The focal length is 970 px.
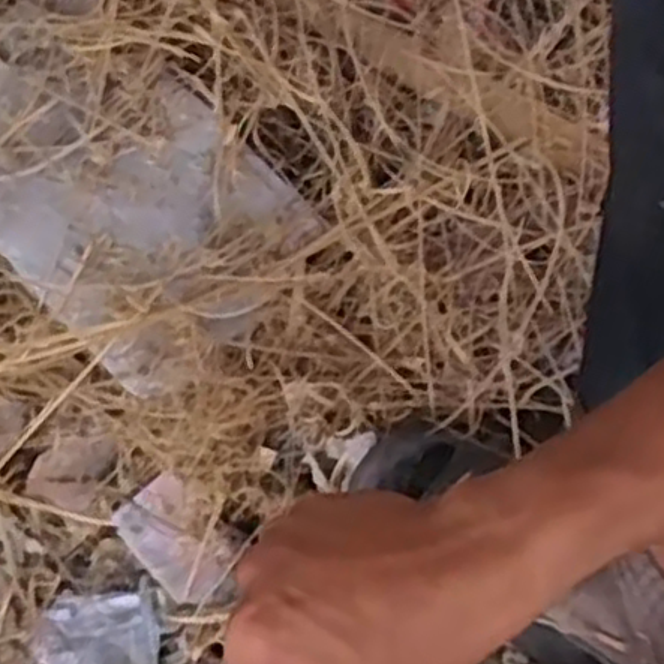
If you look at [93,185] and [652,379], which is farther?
[93,185]

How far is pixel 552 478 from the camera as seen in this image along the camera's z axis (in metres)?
0.393

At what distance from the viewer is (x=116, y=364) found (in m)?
0.725

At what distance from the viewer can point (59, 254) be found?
2.457 feet

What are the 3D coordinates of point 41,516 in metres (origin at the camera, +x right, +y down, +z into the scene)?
(-0.220, 0.135, 0.761)

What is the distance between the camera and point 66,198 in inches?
29.43

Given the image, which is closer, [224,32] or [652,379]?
[652,379]

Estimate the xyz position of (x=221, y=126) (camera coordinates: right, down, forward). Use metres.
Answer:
(-0.087, -0.161, 0.738)

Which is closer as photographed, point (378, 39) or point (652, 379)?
point (652, 379)

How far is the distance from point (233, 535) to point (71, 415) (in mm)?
156

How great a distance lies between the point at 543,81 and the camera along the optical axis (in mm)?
735

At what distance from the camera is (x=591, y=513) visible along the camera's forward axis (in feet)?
1.268

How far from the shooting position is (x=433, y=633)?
381mm

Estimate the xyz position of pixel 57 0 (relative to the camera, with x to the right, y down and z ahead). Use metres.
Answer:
(-0.243, -0.293, 0.821)

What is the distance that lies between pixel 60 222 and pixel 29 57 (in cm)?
14.4

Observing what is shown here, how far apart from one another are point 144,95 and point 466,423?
362 millimetres

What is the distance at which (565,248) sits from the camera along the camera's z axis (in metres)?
0.756

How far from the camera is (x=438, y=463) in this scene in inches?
28.73

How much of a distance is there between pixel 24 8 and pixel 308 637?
65.7 cm

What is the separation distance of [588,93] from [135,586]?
50.3cm

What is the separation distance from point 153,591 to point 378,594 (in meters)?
0.400
